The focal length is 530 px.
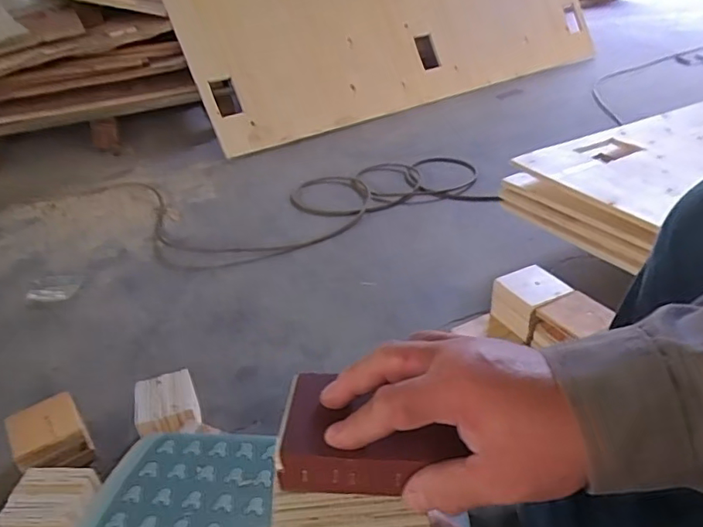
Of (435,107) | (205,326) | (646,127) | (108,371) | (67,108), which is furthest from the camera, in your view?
(435,107)

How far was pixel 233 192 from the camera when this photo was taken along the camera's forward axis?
5.326 feet

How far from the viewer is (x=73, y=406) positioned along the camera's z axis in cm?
84.6

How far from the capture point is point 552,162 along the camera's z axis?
1.180m

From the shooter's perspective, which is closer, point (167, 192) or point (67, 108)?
point (167, 192)

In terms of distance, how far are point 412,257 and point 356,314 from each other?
0.830 feet

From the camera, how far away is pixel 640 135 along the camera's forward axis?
129.2 centimetres

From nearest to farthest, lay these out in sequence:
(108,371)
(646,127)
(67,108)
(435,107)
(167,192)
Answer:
(108,371) → (646,127) → (167,192) → (67,108) → (435,107)

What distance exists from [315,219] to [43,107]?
113.3cm

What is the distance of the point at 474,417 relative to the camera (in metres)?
0.271

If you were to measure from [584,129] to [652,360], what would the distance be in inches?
78.87

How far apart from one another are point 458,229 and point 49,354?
96.7cm

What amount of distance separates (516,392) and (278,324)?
856mm

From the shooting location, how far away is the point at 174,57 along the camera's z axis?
74.29 inches

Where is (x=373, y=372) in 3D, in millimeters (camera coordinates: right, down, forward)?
(13, 65, 318)

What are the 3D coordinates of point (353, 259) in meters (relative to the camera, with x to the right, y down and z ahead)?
(0.005, -0.010, 1.271)

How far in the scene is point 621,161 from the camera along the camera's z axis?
3.876 ft

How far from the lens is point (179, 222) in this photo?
4.917ft

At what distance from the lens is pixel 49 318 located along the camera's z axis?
116.3 centimetres

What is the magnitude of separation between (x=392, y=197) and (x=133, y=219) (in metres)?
0.753

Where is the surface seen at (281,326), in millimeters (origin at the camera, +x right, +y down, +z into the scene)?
(-141, 128, 1082)

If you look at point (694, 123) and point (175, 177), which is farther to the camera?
point (175, 177)

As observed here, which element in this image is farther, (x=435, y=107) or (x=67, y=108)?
(x=435, y=107)
